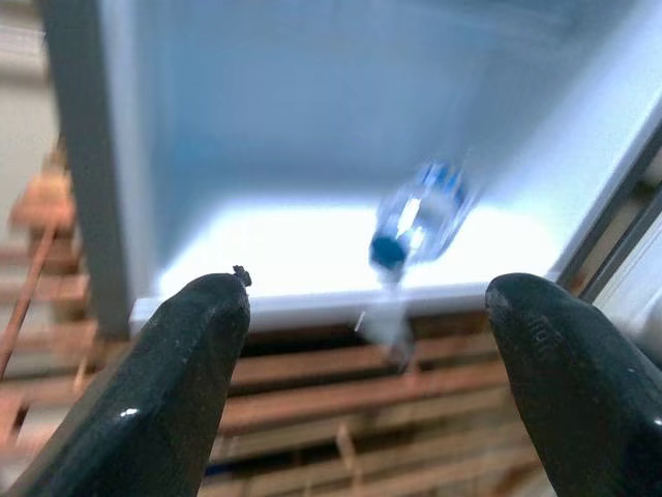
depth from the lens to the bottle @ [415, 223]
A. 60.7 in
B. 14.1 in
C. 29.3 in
B
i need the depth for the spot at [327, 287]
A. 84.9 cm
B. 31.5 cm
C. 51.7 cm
B
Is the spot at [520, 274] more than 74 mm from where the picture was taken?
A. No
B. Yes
B
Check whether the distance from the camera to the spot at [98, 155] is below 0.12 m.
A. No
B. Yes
A
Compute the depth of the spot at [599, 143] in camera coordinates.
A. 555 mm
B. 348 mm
B
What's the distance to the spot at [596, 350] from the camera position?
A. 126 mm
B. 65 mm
B
